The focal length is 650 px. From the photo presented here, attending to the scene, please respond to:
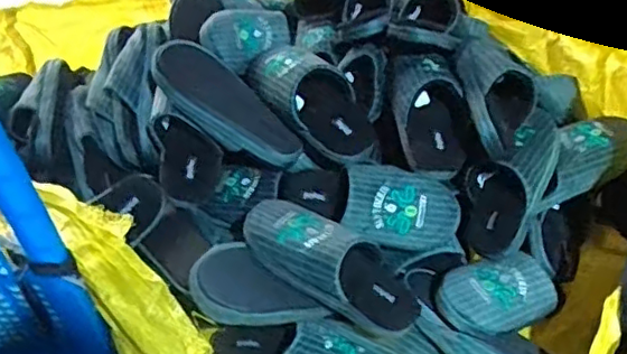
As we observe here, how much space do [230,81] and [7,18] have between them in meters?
0.51

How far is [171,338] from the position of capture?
0.78m

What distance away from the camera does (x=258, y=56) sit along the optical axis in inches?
41.78

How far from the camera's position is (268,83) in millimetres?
968

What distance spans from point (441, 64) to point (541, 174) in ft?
0.73

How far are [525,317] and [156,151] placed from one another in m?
0.59

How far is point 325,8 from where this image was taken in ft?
3.79

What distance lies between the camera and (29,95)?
3.560 ft

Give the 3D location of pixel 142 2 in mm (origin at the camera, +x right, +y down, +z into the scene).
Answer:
(-394, -402, 1507)

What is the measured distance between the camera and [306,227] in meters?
0.86

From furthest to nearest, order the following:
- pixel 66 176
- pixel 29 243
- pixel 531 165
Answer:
pixel 66 176 > pixel 531 165 > pixel 29 243

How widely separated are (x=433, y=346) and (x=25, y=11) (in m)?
0.95

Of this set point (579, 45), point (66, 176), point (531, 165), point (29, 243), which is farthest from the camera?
point (579, 45)

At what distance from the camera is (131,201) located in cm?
95.9

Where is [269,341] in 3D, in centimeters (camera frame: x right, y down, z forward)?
(-6.5, 24.0, 95.6)

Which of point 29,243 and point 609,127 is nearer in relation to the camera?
point 29,243

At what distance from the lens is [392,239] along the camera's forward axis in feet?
2.98

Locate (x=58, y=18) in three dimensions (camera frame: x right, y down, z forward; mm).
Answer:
(-511, -318, 1310)

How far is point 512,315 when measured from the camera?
0.86 m

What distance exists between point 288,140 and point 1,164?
16.19 inches

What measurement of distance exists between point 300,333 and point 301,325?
1.1cm

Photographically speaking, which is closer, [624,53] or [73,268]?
[73,268]

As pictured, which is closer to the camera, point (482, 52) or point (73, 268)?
point (73, 268)
